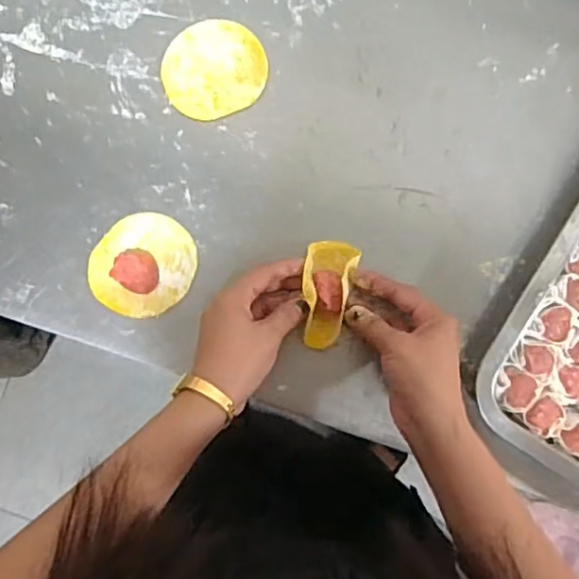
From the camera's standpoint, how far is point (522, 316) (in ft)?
1.520

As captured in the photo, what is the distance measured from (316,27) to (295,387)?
1.015 feet

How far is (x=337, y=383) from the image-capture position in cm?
50.6

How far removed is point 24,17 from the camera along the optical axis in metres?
0.521

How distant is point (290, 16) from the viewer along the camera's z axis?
523mm

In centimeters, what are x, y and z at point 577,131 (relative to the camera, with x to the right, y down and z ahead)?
(24.5, -13.6, 52.0)

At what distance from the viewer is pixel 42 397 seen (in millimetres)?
1245

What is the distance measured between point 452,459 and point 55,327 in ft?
1.064

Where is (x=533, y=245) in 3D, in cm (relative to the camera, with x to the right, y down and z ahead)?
(20.2, -3.8, 51.4)

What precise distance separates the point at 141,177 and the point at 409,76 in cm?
24.7

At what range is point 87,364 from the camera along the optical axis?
1.257 meters

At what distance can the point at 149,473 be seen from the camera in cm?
37.0

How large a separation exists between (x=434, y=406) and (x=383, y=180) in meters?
0.200

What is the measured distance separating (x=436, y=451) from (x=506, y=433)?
0.085 meters

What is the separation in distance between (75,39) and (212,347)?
1.004ft

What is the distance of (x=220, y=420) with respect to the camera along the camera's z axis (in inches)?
16.07

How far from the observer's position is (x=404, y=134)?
20.42 inches

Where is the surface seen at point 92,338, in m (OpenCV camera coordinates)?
(-0.162, 0.039, 0.503)
